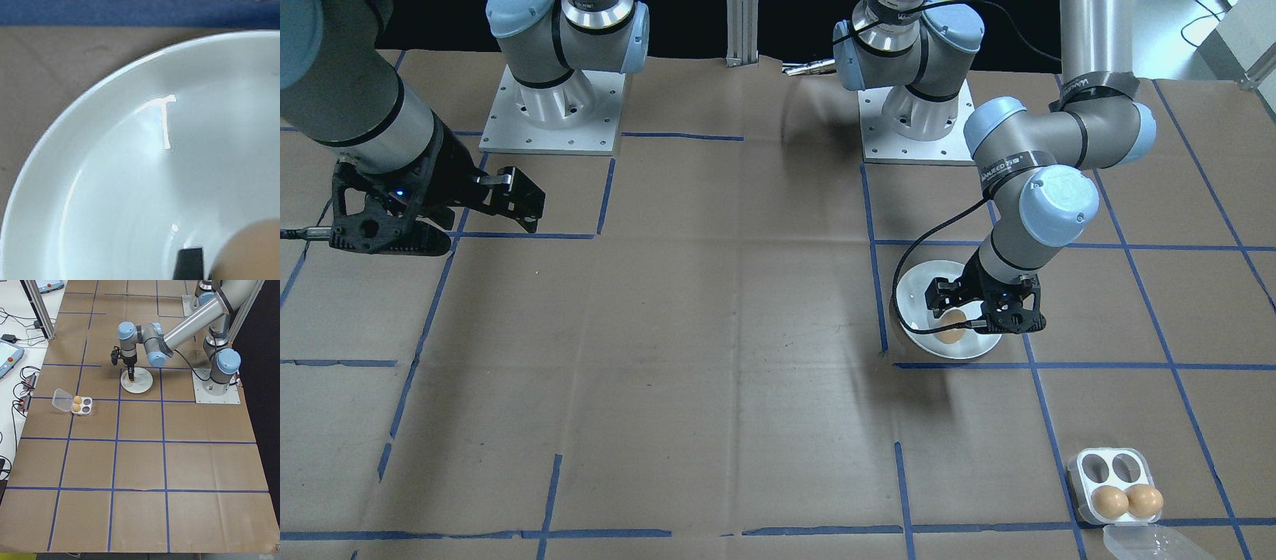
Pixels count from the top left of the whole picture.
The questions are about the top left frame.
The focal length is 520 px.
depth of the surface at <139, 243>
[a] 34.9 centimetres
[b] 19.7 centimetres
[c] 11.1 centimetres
[b]
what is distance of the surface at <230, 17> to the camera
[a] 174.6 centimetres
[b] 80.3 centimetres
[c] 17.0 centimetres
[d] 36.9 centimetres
[c]
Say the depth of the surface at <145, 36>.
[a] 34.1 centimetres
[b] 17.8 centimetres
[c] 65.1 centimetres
[b]
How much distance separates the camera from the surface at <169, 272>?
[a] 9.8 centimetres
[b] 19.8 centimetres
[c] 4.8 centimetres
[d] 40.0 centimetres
[b]
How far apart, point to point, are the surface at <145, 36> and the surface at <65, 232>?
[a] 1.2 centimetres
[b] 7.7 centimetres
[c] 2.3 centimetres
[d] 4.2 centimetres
[b]
